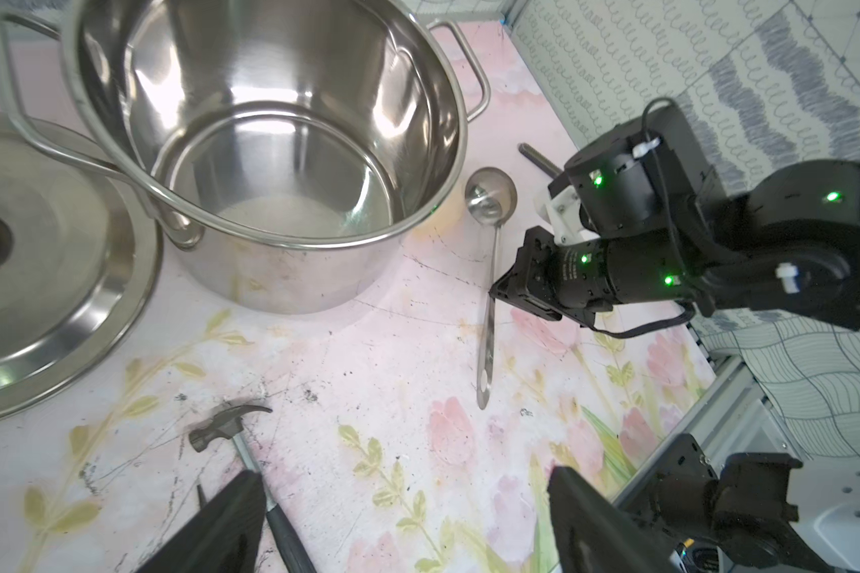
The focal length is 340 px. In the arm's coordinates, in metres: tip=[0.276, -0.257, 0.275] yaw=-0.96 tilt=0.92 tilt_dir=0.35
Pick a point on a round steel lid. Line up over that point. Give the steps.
Round steel lid: at (43, 236)
Where the gripper would land: (321, 463)
Error right in the picture ≈ -0.249 m
Error up in the picture ≈ 0.169 m
Picture right, in the arm's axes = (cos(yaw), sin(yaw)) = (cos(-0.96), sin(-0.96)) = (0.574, -0.819)
Picture up, in the arm's axes = (-sin(yaw), cos(yaw)) = (0.819, 0.574)
Move = error right · picture right + error up · picture up = -0.249 · (0.574, -0.819) + 0.169 · (0.819, 0.574) = (-0.005, 0.301) m
Target = tip + move = (0.276, -0.257) + (-0.005, 0.301) = (0.271, 0.044) m
Distance to move = √((-0.005)² + 0.301²) = 0.301 m
Lined up already (within 0.02 m)? 0.301 ≥ 0.02, so no
